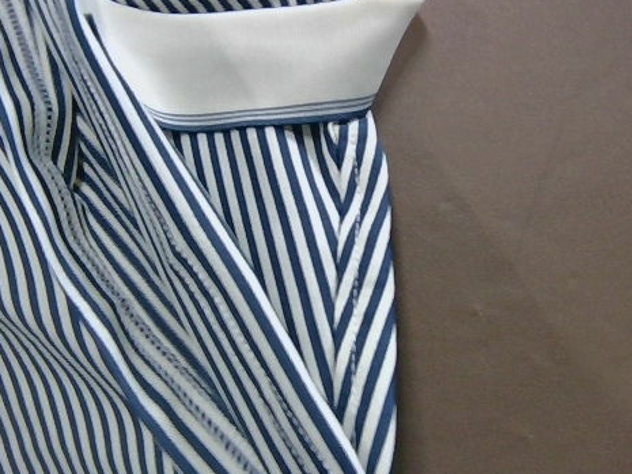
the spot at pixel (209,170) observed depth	21 centimetres.
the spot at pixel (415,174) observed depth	21 centimetres.
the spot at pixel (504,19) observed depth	20 centimetres.
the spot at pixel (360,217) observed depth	20 centimetres.
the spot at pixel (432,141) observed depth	21 centimetres.
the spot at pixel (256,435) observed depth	19 centimetres.
